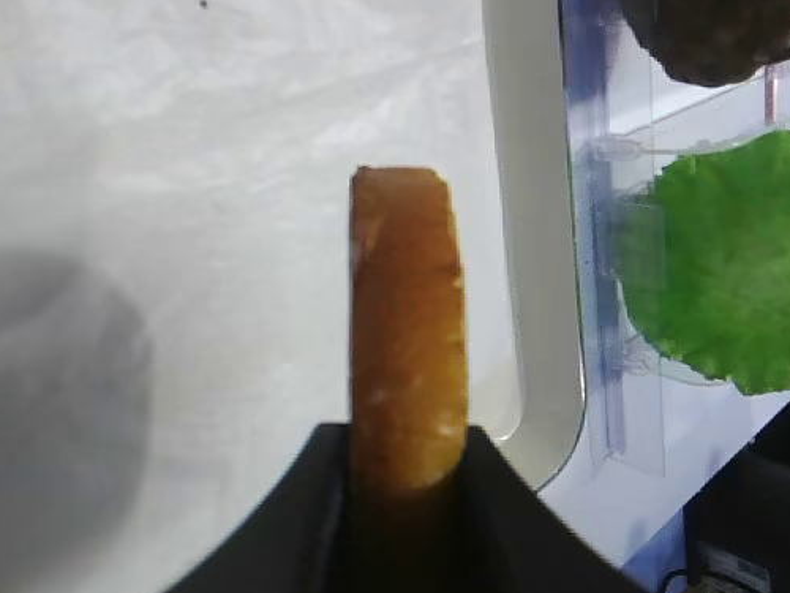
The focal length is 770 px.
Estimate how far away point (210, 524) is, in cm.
24.2
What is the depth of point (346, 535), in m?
0.100
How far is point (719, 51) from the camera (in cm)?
27.8
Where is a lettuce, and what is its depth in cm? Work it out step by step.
Position in the image: (760, 252)
Edges: (759, 138), (759, 392)
Size in the image = 392 - 138 = 254 px
Actual size ~ 10.9 cm
Distance from the camera = focal length * actual size / size in the image = 770 * 10.9 / 254 = 33.0 cm
